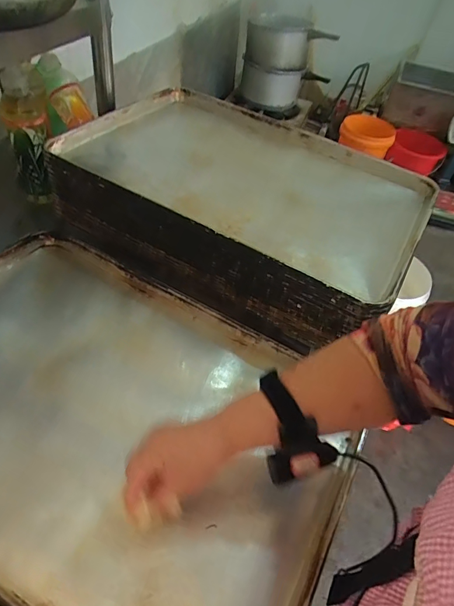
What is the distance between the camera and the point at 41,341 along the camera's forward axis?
570 mm

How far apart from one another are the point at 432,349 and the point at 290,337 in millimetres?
311

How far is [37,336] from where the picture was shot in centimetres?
57.6

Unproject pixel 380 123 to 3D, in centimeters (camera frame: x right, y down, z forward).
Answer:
(91.4, -106.6, 238.9)

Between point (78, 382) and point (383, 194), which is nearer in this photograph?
point (78, 382)

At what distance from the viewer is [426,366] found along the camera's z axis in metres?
0.323

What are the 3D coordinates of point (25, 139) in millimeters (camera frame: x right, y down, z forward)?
(-338, -274, 675)

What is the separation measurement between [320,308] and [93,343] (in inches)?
12.57

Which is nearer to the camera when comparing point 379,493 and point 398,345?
point 398,345

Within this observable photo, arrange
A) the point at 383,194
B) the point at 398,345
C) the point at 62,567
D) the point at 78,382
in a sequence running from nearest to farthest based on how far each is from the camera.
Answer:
1. the point at 398,345
2. the point at 62,567
3. the point at 78,382
4. the point at 383,194

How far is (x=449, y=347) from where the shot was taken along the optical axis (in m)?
0.302

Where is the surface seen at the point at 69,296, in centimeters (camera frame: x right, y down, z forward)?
(-24.8, -1.0, 63.4)

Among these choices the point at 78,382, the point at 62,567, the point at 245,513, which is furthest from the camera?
the point at 78,382

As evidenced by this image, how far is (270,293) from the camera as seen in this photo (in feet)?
1.874

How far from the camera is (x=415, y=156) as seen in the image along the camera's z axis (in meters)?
2.529

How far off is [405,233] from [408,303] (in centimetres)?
77.2

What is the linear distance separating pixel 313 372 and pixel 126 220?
403 millimetres

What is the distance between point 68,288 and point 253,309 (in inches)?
11.77

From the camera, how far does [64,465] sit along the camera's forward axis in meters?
0.442

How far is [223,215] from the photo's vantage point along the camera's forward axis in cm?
62.5

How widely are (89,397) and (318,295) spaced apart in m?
0.321

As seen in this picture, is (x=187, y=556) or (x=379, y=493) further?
(x=379, y=493)

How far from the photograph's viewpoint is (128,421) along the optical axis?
1.604 feet
